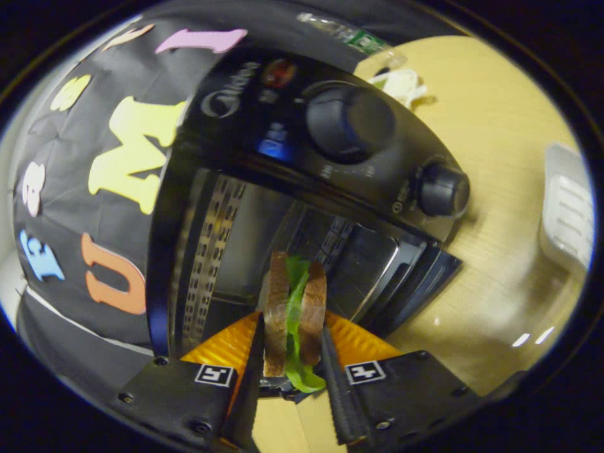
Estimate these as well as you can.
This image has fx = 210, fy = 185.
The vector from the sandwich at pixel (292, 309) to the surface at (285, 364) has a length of 4 cm.
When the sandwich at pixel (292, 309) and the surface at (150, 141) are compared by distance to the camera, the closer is the sandwich at pixel (292, 309).
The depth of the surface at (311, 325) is 10 cm.
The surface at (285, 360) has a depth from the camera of 10 cm.
